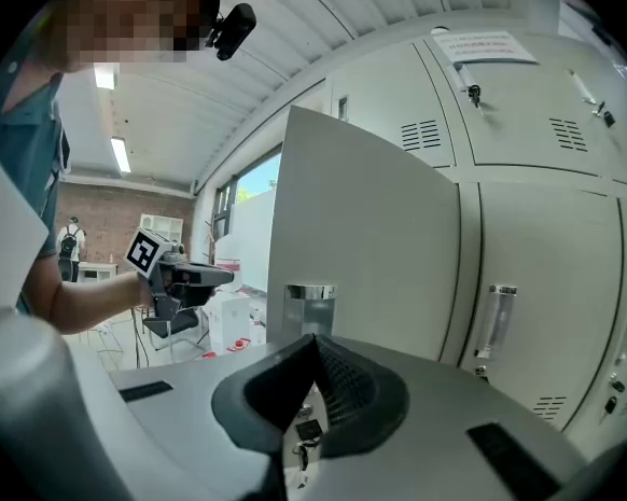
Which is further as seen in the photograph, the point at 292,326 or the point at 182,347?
the point at 182,347

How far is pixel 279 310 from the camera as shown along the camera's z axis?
0.114m

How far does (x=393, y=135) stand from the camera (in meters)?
0.261

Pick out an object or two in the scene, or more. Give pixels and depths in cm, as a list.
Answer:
- door (368, 219): 13.8 cm

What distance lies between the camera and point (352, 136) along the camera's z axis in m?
0.130

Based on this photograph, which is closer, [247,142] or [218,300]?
[218,300]

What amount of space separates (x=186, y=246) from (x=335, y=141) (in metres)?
4.840

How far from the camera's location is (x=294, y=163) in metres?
0.115

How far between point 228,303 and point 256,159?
2059 mm

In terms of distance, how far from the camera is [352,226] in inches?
5.22

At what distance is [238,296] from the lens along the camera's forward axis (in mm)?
1339

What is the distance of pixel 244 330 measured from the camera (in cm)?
135.3

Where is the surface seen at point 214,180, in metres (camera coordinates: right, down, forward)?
(-1.996, -1.428, 2.863)

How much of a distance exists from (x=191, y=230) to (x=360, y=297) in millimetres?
4856

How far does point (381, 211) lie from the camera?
0.467ft

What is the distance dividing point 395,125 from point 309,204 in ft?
0.997

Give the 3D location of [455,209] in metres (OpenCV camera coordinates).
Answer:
(0.206, -0.061, 0.189)

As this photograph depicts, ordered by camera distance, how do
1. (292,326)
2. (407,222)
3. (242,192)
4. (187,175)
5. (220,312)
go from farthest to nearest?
(187,175) → (242,192) → (220,312) → (407,222) → (292,326)
